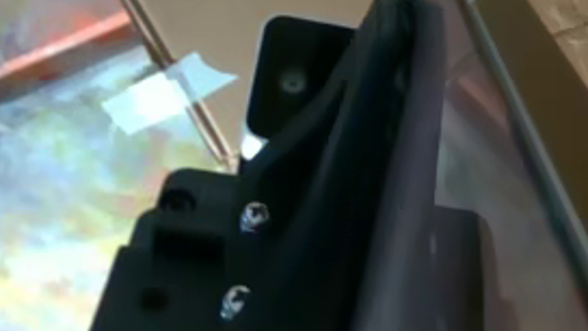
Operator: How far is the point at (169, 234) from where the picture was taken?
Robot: ~16.3 cm.
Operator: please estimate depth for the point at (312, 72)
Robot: ~19.9 cm.
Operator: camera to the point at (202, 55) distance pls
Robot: ~76.9 cm.
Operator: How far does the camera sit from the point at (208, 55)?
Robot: ~76.8 cm.
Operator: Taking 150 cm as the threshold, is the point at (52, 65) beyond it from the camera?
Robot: No.
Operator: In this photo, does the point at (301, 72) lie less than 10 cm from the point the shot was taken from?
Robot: No.
